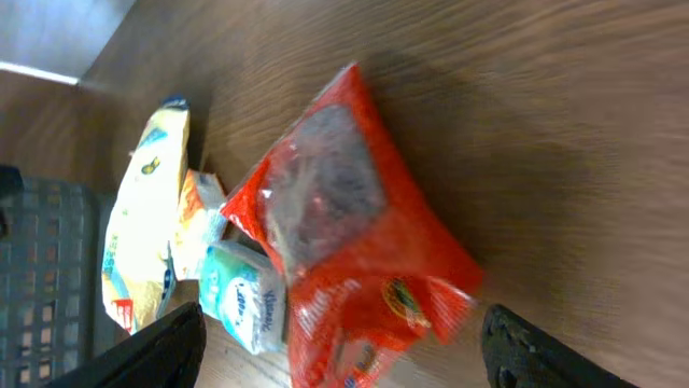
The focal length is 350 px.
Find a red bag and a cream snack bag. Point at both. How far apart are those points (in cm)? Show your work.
Red bag: pixel (379, 269), depth ≈ 11.2 cm
Cream snack bag: pixel (199, 227), depth ≈ 25.1 cm
Difference across the image ≈ 11.4 cm
Depth difference = 25.1 − 11.2 = 13.9 cm
Total distance = √(difference across the image² + depth difference²) = √(11.4² + 13.9²) = 18.0 cm
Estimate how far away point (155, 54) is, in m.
0.42
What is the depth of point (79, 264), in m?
0.46
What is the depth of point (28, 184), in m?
0.43
